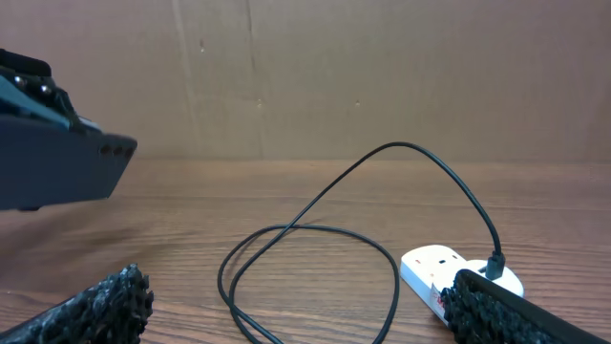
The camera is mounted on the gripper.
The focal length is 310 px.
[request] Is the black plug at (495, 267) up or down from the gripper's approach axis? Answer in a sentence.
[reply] To aim directly at the black plug at (495, 267), the end effector must shift, in its own frame, down.
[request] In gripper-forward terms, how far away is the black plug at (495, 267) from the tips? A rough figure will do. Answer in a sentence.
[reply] Only counting the approach direction, the black plug at (495, 267) is forward of the fingertip plane by 13 cm.
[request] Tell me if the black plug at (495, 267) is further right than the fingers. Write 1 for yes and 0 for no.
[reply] 1
